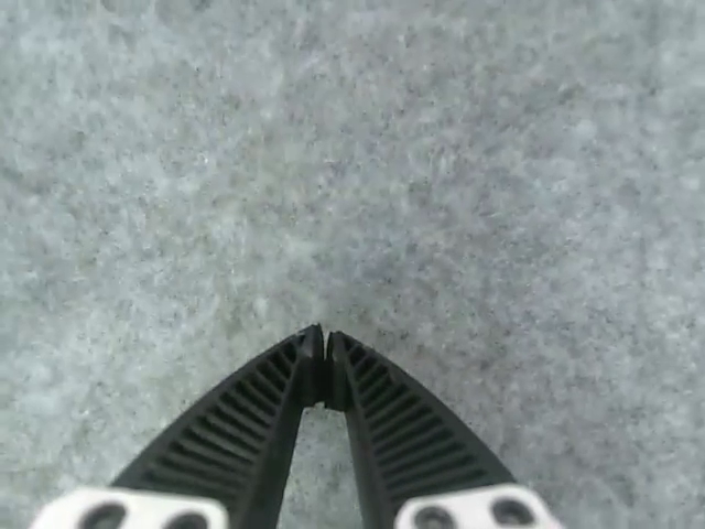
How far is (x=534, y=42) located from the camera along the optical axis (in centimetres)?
15.1

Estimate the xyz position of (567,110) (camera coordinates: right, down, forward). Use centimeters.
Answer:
(6.5, -4.4, 14.9)

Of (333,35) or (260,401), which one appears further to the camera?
(333,35)

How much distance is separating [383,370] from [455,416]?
2.2 centimetres

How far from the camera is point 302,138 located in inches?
6.14

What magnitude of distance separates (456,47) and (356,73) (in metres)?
0.031

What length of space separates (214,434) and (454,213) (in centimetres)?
9.3

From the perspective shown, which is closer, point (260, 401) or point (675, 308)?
point (260, 401)

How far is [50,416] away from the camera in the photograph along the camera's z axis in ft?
0.508

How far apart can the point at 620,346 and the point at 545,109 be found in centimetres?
7.2

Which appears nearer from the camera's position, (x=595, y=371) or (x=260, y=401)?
(x=260, y=401)

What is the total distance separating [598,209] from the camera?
0.146 meters

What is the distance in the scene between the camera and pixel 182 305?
0.507 ft

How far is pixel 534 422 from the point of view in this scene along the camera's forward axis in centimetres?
14.4

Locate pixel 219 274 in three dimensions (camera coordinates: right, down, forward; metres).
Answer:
(-0.039, 0.005, 0.154)

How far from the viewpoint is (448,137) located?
0.152 m

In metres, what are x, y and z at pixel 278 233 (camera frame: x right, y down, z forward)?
(-0.021, -0.008, 0.154)

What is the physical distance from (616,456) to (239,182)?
13.6cm

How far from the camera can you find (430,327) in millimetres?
148

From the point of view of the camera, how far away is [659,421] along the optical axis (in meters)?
0.140
